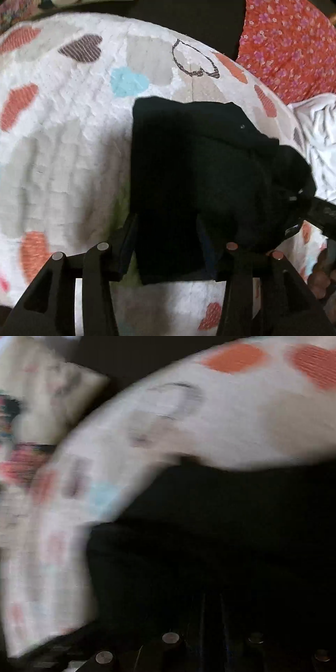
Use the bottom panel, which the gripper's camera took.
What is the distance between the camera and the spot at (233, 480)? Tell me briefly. 155 mm from the camera.
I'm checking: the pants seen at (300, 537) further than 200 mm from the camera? No.
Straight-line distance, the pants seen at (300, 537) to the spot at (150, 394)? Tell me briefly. Close to 288 mm.
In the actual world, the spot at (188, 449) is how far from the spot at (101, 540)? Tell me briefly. 127 mm or so.
